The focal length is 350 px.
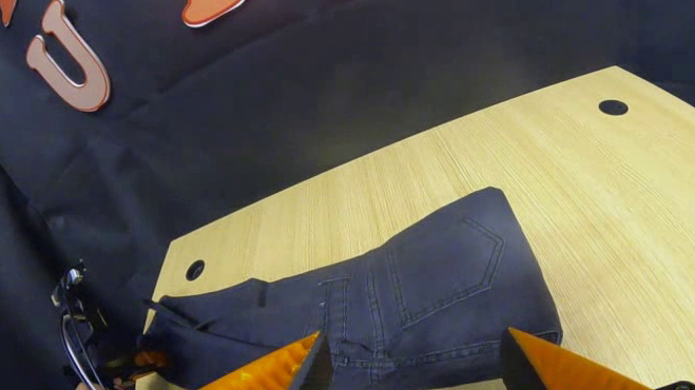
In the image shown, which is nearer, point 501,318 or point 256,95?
point 501,318

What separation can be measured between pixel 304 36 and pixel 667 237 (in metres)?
0.577

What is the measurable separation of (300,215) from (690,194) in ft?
1.978

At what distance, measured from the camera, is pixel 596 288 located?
0.259 metres

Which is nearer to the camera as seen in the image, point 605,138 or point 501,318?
point 501,318

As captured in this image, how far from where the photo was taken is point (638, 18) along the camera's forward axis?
0.378 metres

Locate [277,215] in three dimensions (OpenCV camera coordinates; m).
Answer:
(-0.132, 0.043, 0.627)

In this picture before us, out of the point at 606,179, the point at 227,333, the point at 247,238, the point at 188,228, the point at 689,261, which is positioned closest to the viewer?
the point at 689,261

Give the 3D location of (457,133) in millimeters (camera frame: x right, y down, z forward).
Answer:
(188, -123, 554)

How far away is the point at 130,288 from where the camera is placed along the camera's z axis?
735 millimetres

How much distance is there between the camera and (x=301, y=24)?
450 millimetres

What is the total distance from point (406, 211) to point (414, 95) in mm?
235

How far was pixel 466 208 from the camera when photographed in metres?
0.349

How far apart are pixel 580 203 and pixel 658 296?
6.52 inches

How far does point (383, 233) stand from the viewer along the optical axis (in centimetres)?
46.4

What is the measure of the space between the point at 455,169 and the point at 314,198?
0.256 meters

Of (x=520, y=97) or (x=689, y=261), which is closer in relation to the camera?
(x=689, y=261)

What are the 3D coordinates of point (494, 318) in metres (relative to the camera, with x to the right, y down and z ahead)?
(0.114, 0.114, 0.235)

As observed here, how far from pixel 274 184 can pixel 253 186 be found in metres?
0.046

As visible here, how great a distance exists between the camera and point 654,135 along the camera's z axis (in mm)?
337

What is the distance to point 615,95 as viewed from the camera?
43.2 centimetres

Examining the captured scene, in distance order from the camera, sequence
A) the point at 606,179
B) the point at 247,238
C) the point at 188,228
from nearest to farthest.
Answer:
1. the point at 606,179
2. the point at 247,238
3. the point at 188,228

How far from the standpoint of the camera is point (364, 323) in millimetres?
310
